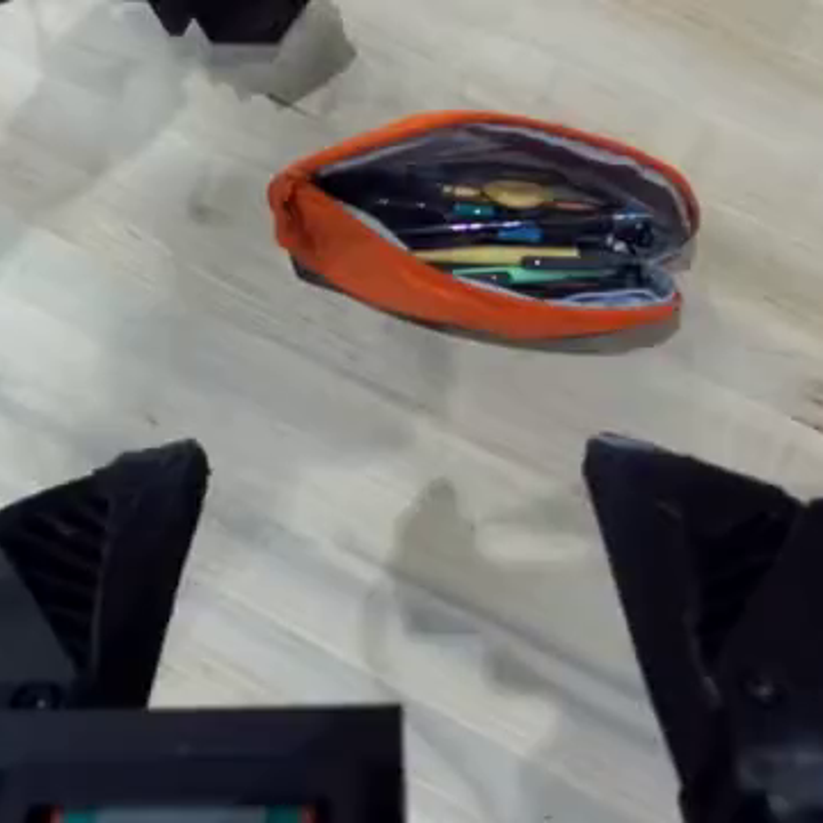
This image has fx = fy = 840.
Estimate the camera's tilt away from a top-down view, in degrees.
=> 6
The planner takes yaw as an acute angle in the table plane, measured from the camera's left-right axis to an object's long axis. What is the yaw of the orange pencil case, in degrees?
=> 13
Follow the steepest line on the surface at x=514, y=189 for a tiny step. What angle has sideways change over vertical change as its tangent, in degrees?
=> 74
